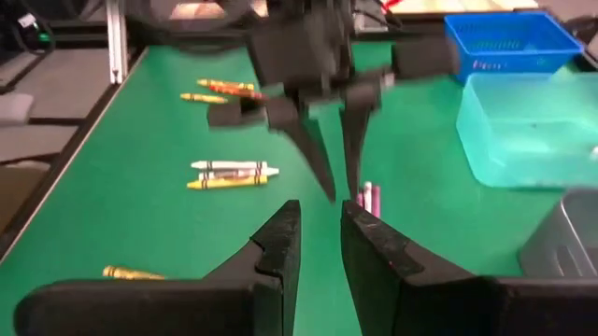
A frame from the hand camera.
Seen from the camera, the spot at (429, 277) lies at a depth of 2 inches.
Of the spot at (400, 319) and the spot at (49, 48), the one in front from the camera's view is the spot at (400, 319).
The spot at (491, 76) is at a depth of 14 inches.
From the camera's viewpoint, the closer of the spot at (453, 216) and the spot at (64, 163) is the spot at (453, 216).
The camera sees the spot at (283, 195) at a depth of 13 inches.
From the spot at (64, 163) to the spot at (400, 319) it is 18 inches.
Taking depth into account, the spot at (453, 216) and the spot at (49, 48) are 29 inches apart.
